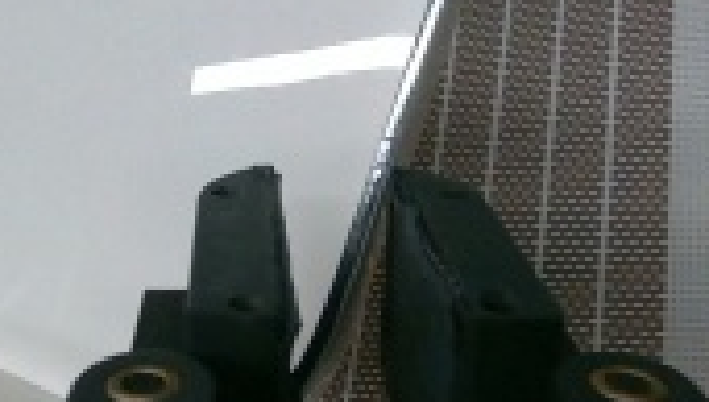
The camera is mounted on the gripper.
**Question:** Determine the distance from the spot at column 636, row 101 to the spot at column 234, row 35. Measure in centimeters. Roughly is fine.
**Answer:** Around 10 cm.

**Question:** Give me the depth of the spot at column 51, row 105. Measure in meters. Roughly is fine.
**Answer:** Around 0.17 m.

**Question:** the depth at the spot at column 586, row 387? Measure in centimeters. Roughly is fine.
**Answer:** Around 7 cm.

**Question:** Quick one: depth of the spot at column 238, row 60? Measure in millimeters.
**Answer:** Around 153 mm.

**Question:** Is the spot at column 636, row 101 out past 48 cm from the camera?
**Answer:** No.

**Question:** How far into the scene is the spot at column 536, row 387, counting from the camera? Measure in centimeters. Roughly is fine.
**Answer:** Around 7 cm.

